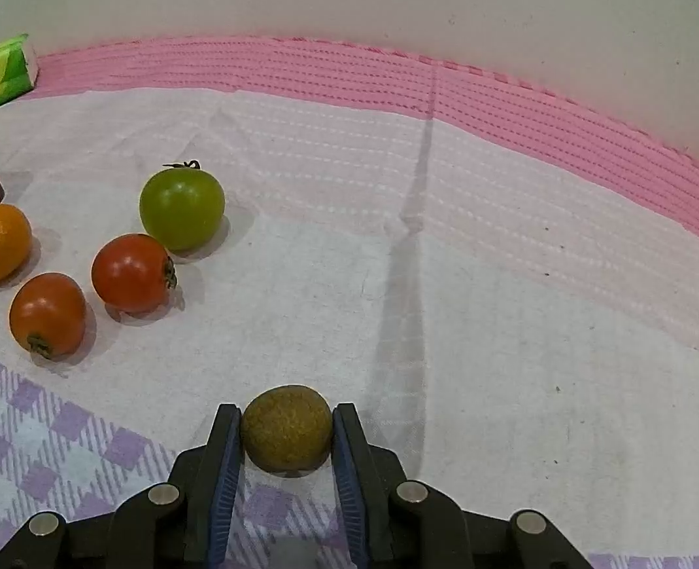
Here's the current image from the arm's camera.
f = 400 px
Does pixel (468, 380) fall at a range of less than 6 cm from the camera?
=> No.
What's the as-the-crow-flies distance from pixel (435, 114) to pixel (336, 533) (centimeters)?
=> Around 26.4 cm.
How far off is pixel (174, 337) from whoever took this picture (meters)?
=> Around 0.139 m.
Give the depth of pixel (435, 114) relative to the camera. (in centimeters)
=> Around 26.9 cm.
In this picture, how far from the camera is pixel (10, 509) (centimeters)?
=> Around 8.4 cm.
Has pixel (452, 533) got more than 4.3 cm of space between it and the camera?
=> Yes.
